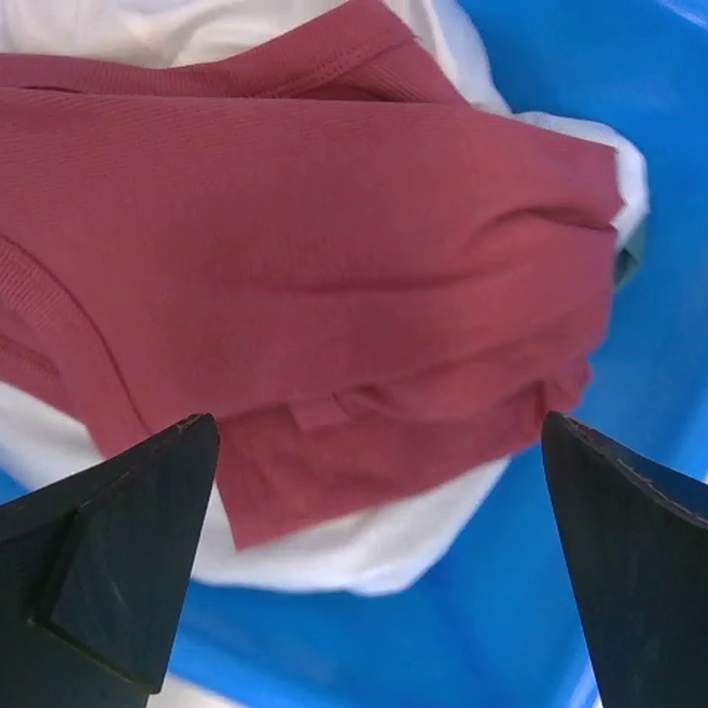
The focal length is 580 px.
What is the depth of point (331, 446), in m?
0.226
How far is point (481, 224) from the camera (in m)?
0.191
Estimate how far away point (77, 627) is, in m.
0.083
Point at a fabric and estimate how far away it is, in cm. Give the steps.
Position in the image: (446, 323)
Edges: (231, 58), (287, 532)
Size in pixels = √((287 - 231)² + (532 - 58)²) = 477 px
Actual size ≈ 17.3 cm
Distance from the camera = focal length × actual size / size in pixels = 580 × 17.3 / 477 = 21.0 cm
